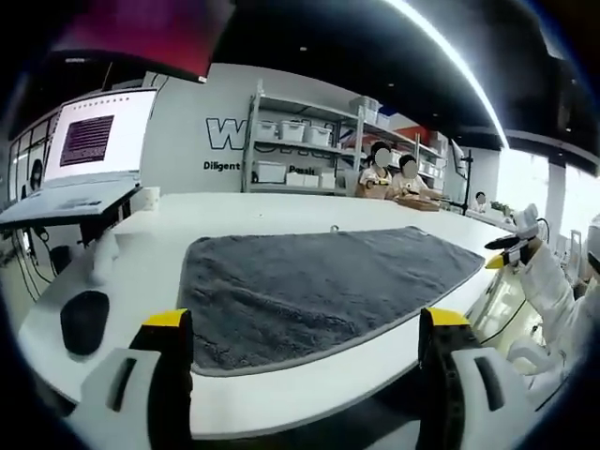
Depth estimate for the white cup at 144,198, please.
Approximately 0.563 metres.
The spot at pixel 337,208 is how far from the camera?
Approximately 0.903 metres.
Compute the depth of the spot at pixel 177,297 in camera coordinates.
Approximately 0.200 metres.
How far does the camera sit from the spot at pixel 243,161?
Approximately 2.655 metres.
